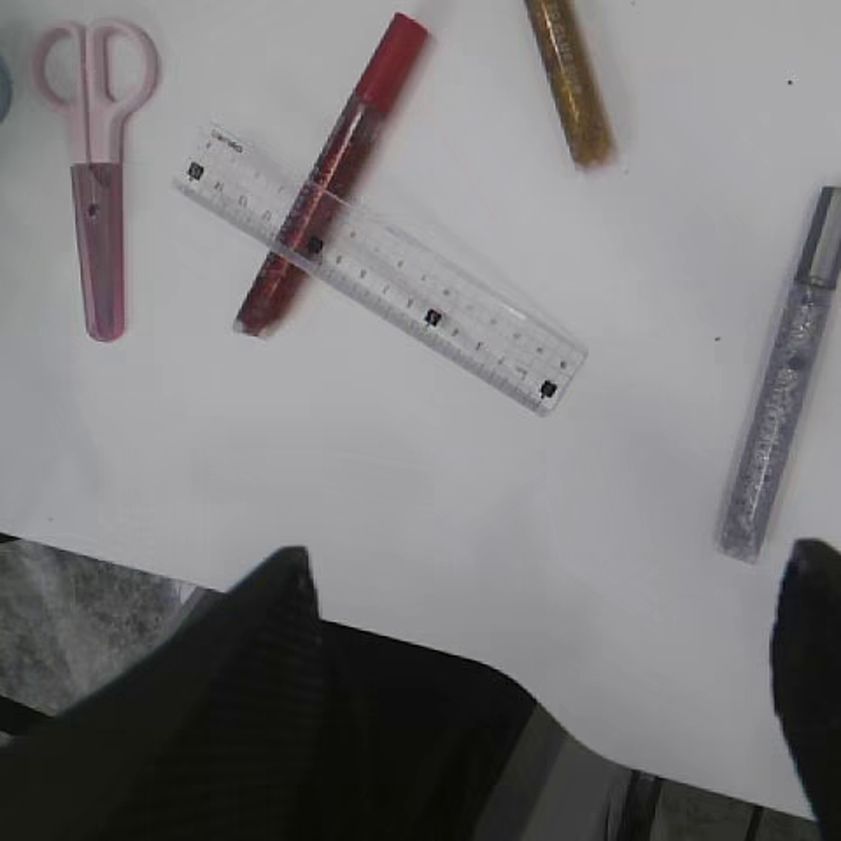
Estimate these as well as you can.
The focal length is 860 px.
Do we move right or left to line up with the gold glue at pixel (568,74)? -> To center on the gold glue at pixel (568,74), the arm must translate right.
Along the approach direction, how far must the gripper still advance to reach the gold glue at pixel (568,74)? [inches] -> Ignoring sideways offset, the gold glue at pixel (568,74) is ahead of the fingertips along the approach axis by 8.2 inches.
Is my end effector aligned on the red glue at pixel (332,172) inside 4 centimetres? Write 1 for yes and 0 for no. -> 0
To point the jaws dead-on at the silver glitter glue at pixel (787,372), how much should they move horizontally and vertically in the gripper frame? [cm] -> The sideways and vertical offset from the gripper's axis to the silver glitter glue at pixel (787,372) is 8.5 centimetres right and 4.1 centimetres down.
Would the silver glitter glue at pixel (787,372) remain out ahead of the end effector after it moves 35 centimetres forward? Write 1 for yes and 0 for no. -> 0
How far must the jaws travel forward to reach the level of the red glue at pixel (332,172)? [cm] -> Along where the gripper points, the separation between its tips and the red glue at pixel (332,172) is 21.7 centimetres.
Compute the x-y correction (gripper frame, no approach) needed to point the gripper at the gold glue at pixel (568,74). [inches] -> In the gripper frame, pointing the fingers straight at the gold glue at pixel (568,74) calls for a shift of 0.5 inches right and 1.9 inches up.
